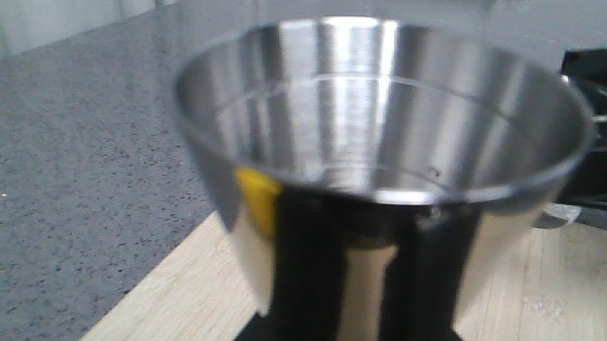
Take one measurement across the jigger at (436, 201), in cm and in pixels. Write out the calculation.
True span ≈ 5.4 cm
Edges: (243, 268), (585, 151)
Span in the image = sqrt((585 - 243)^2 + (268 - 151)^2) = 361 px
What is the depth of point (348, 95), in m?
0.116
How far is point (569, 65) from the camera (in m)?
0.272
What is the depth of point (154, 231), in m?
0.319
